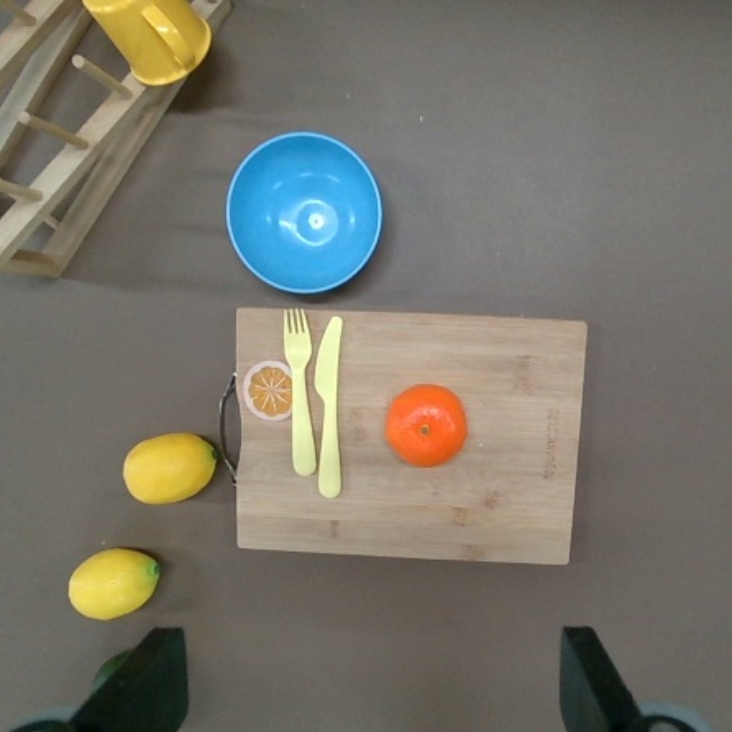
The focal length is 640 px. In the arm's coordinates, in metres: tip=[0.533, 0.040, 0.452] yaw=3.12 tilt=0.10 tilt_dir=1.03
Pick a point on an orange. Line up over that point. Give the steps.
Orange: pixel (427, 427)
Going straight down, the gripper lands at: (426, 389)
Error right in the picture ≈ 0.001 m
Error up in the picture ≈ -0.029 m
Picture right, in the arm's axes = (cos(yaw), sin(yaw)) = (cos(3.12), sin(3.12)) = (-1.000, 0.022)
Picture up, in the arm's axes = (-sin(yaw), cos(yaw)) = (-0.022, -1.000)
Move = error right × picture right + error up × picture up = 0.001 × (-1.000, 0.022) + (-0.029) × (-0.022, -1.000) = (0.000, 0.029) m
New position = tip + move = (0.533, 0.040) + (0.000, 0.029) = (0.533, 0.069) m
Length of the move = √(0.000² + 0.029²) = 0.029 m
Lined up before the move (within 0.02 m)? 0.029 ≥ 0.02, so no
